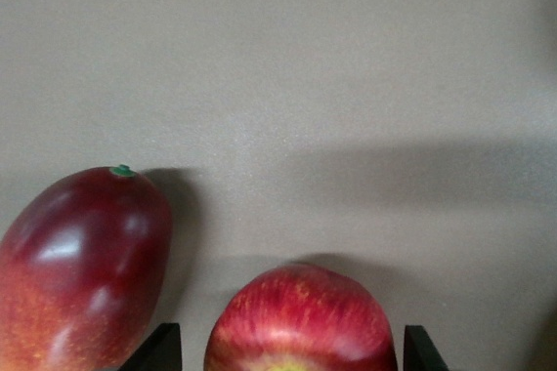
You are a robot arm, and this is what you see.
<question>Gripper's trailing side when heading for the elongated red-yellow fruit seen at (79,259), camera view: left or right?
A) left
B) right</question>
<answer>B)</answer>
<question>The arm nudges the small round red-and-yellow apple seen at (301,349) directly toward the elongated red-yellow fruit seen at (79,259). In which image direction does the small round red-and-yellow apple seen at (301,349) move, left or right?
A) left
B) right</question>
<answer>A)</answer>
